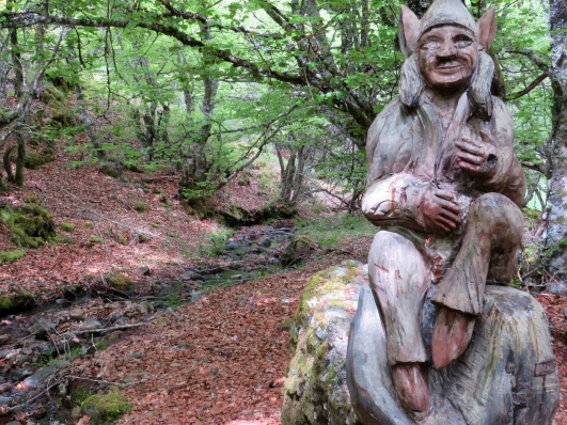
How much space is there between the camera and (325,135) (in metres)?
9.17

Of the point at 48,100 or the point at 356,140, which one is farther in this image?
the point at 48,100

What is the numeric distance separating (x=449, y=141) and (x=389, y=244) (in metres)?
0.70

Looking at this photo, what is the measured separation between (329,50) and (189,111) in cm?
1006

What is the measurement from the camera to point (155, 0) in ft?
18.2

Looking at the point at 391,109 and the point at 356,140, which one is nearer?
the point at 391,109

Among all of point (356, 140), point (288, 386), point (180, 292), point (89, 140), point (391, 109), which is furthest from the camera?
point (89, 140)

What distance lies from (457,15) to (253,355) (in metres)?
4.52

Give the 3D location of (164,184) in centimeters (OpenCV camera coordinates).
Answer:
(-433, -106, 1633)

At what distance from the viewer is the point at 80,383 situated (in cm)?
564

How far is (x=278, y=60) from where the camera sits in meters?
6.24

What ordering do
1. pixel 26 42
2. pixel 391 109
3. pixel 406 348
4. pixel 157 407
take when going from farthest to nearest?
pixel 26 42 → pixel 157 407 → pixel 391 109 → pixel 406 348

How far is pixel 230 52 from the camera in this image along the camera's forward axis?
5932mm

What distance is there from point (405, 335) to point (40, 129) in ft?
46.5

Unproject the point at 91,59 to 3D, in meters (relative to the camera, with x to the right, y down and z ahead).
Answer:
(-2.88, -2.30, 6.51)

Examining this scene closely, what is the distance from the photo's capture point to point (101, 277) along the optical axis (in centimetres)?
899

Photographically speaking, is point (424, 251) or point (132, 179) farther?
point (132, 179)

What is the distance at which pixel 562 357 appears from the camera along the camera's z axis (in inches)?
168

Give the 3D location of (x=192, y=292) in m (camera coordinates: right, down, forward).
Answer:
(-1.80, 1.55, 9.02)

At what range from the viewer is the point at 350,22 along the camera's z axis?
24.0ft

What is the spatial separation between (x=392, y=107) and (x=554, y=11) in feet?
12.9

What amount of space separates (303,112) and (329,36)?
20.4ft

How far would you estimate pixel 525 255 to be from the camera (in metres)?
6.15
